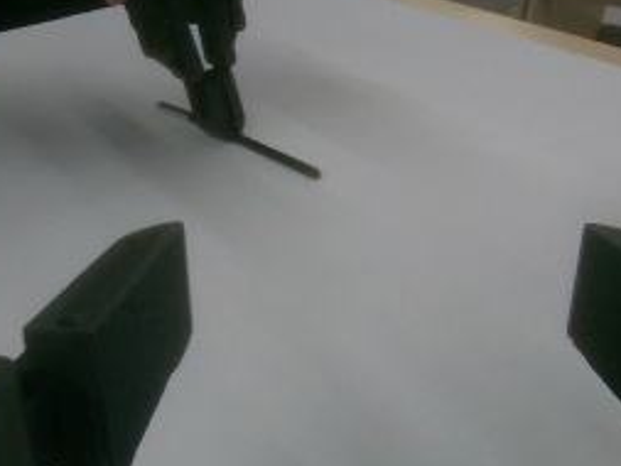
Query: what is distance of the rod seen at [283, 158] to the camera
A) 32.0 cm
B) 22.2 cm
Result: A)
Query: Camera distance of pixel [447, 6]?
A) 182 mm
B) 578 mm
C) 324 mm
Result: B)
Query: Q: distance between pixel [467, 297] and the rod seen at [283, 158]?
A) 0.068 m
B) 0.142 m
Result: B)
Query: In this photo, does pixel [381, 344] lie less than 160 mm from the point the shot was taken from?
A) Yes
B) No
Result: B)
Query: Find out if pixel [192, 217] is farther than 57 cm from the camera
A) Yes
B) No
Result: B)
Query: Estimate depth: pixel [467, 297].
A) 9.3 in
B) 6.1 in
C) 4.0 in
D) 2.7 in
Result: A)
